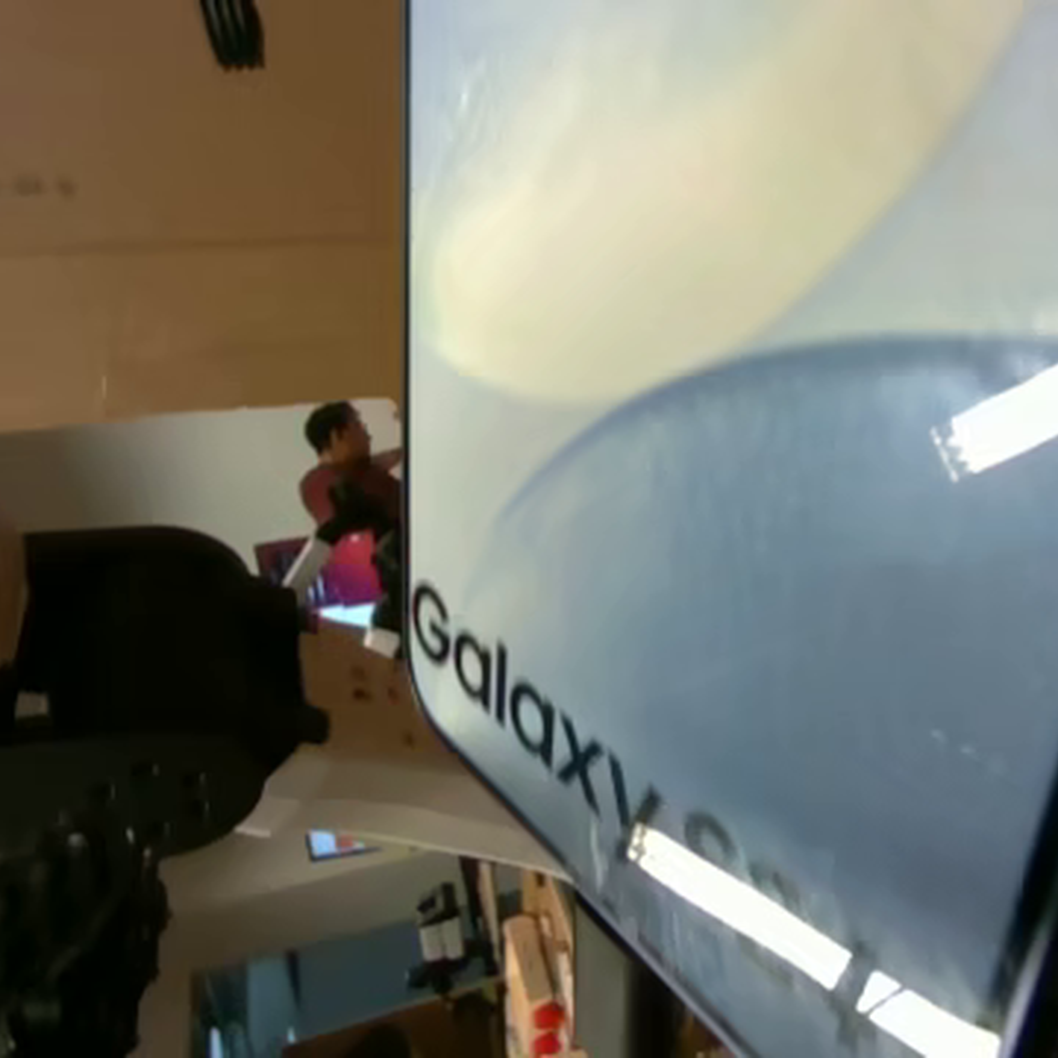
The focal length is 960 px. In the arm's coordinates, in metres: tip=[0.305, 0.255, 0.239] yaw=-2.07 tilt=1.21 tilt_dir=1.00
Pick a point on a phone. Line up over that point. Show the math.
Phone: pixel (865, 263)
Going straight down, the gripper lands: right of the picture
Error right in the picture: about 0.026 m, ignoring height (the point only appears left of the landing spot because of the viewpoint)
Error up in the picture: about 0.062 m
Picture right, in the arm's axes = (cos(yaw), sin(yaw)) = (cos(-2.07), sin(-2.07)) = (-0.479, -0.878)
Picture up, in the arm's axes = (-sin(yaw), cos(yaw)) = (0.878, -0.479)
Move = error right * picture right + error up * picture up = 0.026 * (-0.479, -0.878) + 0.062 * (0.878, -0.479) = (0.042, -0.053) m
Target = tip + move = (0.305, 0.255) + (0.042, -0.053) = (0.347, 0.202) m
Length of the move = sqrt(0.042^2 + (-0.053)^2) = 0.068 m
Lined up before the move (within 0.02 m)? 0.068 >= 0.02, so no
